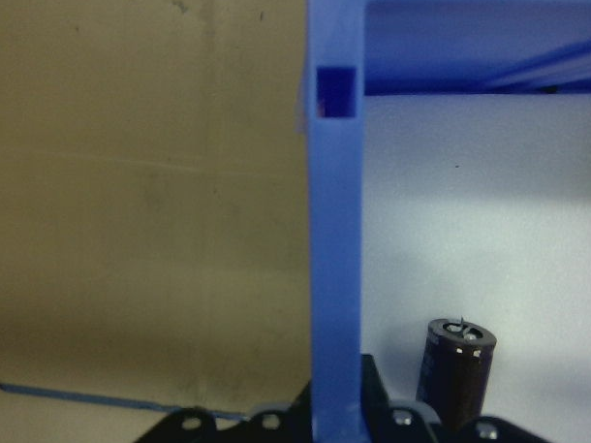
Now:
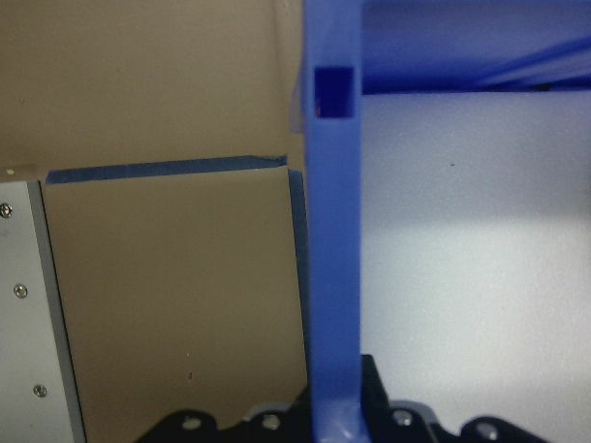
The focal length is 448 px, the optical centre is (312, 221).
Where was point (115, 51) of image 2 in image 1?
out of view
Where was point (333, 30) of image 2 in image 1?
moved
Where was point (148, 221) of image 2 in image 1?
out of view
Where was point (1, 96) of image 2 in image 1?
out of view
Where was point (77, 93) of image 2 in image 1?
out of view
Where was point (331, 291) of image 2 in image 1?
moved
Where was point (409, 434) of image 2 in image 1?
on the gripper
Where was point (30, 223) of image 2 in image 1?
out of view
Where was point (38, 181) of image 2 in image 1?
out of view
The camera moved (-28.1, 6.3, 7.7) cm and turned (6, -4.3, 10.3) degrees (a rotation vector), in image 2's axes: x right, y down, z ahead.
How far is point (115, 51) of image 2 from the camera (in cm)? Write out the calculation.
Match in image 1: out of view, so can't triangulate
Depth ≈ 31.0 cm
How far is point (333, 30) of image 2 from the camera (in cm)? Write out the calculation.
Match in image 1: it moved, so can't triangulate
Depth ≈ 9.8 cm
